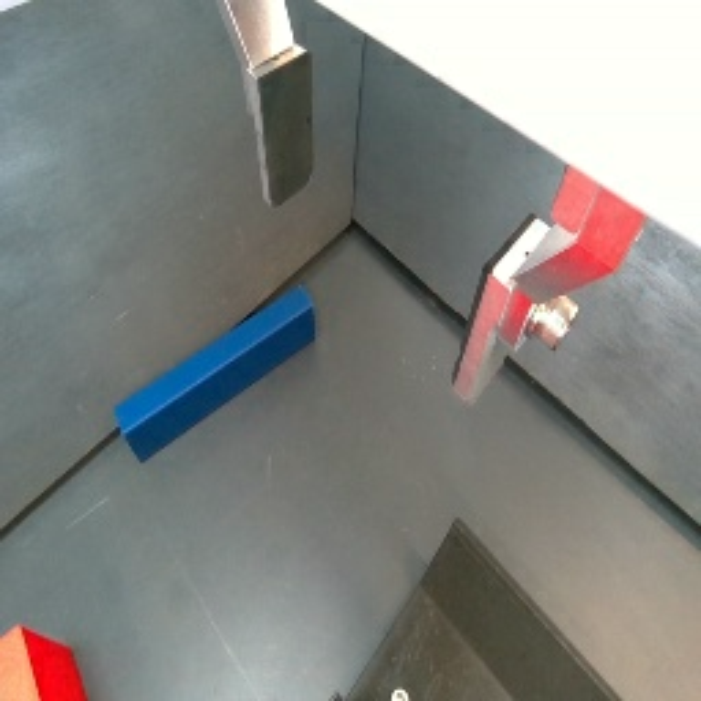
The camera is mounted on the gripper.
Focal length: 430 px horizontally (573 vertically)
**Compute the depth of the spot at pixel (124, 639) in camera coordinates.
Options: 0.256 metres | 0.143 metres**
0.256 metres

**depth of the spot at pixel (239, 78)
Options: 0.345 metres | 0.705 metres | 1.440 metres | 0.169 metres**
0.345 metres

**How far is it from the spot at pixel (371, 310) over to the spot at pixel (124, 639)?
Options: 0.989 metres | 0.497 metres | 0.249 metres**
0.249 metres

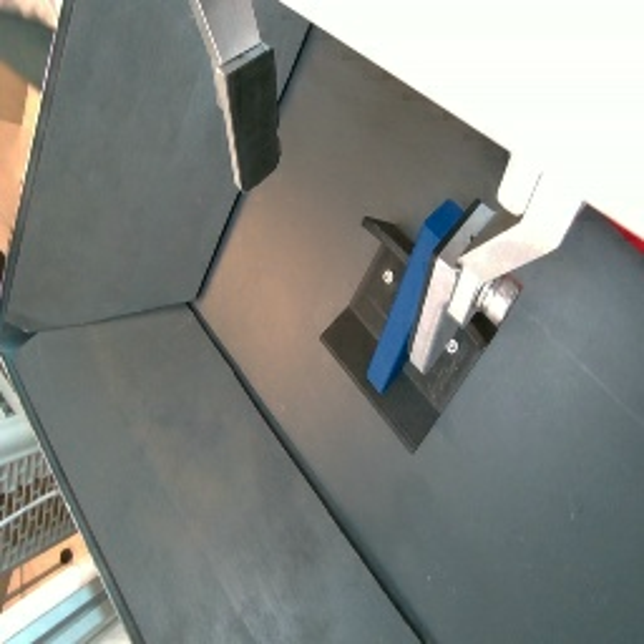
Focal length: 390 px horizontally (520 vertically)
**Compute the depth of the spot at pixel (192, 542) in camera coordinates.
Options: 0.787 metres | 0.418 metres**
0.418 metres

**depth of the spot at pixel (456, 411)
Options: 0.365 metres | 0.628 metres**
0.365 metres

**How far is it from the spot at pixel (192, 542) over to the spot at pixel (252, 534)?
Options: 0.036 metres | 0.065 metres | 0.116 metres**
0.065 metres

